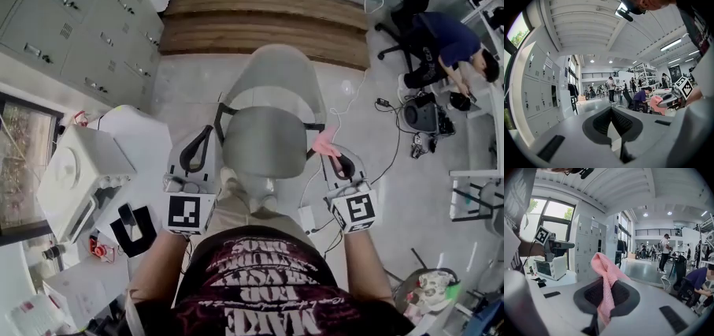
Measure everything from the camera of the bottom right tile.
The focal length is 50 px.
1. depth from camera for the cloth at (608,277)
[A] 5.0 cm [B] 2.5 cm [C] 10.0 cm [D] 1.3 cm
C
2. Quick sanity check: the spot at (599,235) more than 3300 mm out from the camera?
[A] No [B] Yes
A
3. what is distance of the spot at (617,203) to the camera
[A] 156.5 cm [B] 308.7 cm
A
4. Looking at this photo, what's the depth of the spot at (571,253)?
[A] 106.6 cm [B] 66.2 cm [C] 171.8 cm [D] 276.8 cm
A
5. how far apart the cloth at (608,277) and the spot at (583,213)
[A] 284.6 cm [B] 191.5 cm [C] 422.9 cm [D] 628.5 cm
B
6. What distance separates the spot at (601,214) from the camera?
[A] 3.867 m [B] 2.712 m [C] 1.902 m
C
